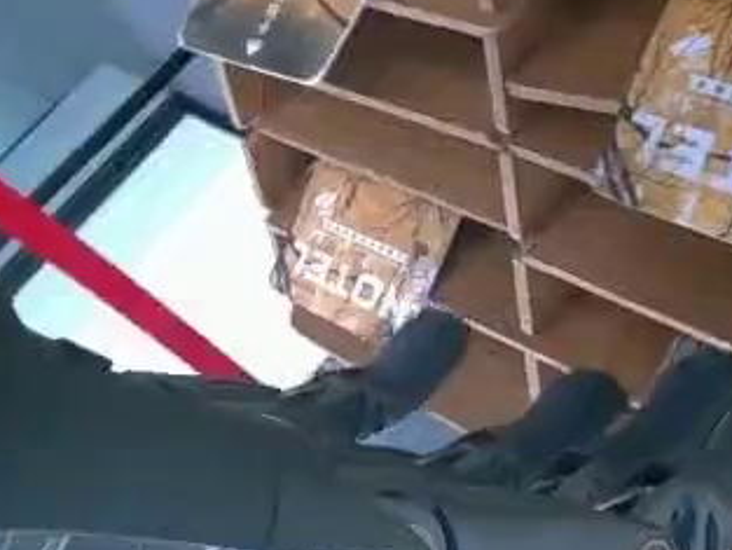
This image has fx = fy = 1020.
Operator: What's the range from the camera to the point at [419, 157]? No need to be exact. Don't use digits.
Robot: Twenty-three centimetres.
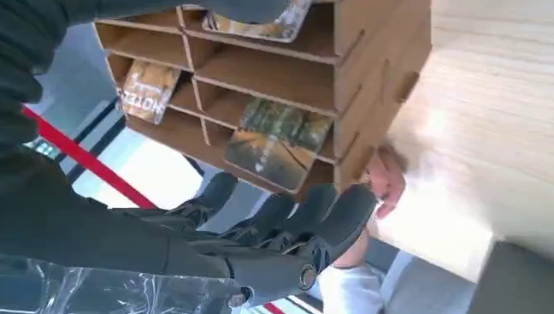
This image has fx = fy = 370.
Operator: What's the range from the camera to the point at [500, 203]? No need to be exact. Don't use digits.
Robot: Thirty-one centimetres.
